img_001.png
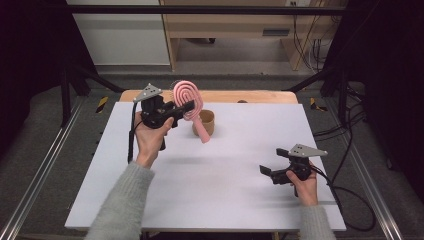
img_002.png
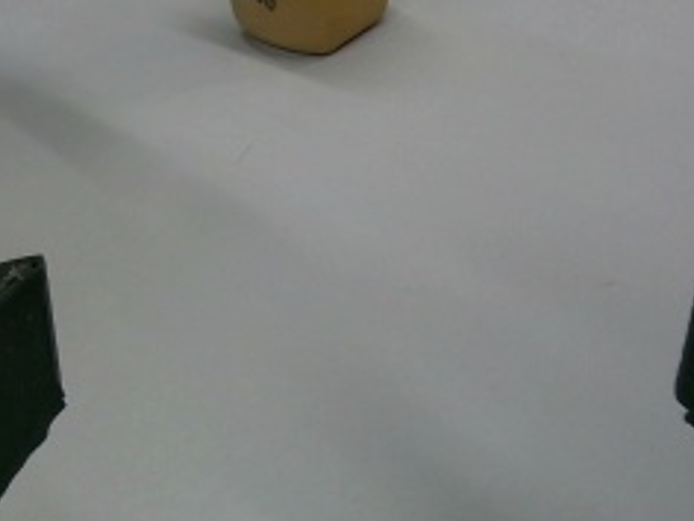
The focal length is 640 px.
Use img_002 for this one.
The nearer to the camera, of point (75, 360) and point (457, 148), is point (75, 360).
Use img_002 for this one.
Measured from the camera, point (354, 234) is 8.8 inches away.
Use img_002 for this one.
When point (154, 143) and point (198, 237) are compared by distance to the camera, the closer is point (198, 237).
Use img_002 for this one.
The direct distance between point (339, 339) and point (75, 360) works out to 3.3 inches.
